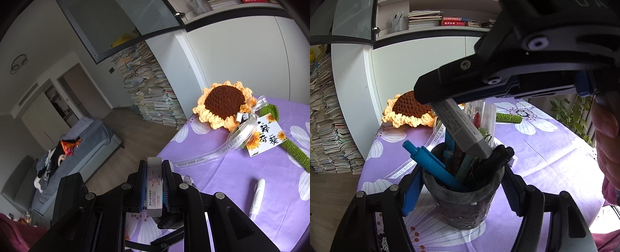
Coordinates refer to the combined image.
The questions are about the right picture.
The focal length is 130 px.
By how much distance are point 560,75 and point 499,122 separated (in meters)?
0.29

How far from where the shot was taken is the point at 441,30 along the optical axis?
1.795ft

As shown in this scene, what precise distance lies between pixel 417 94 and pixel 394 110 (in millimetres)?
312

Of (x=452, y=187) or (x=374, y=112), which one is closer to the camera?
(x=452, y=187)

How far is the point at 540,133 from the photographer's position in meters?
0.31

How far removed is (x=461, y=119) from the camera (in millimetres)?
68

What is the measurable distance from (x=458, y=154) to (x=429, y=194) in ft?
0.38

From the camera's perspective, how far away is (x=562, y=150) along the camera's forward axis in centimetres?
24.0

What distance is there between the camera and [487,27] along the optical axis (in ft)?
2.34

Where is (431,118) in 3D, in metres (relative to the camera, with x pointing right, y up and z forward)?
(-0.088, 0.020, 0.332)

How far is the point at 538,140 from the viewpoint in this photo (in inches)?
11.13

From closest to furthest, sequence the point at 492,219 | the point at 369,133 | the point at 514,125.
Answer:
the point at 492,219 < the point at 514,125 < the point at 369,133

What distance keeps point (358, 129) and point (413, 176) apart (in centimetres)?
74.9

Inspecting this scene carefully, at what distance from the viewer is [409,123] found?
0.29m

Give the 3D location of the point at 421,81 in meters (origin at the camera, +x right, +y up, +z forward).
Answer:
(-0.025, 0.026, 0.068)

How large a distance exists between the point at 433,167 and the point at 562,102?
77.4 cm

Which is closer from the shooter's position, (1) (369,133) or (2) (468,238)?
(2) (468,238)

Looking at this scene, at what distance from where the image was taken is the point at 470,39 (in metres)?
0.60

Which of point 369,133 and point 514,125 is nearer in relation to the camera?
point 514,125

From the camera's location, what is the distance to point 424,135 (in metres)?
0.31

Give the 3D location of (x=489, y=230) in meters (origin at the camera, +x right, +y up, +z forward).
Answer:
(0.032, -0.135, 0.120)

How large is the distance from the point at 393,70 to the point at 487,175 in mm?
692

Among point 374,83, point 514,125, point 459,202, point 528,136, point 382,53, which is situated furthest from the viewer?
point 374,83
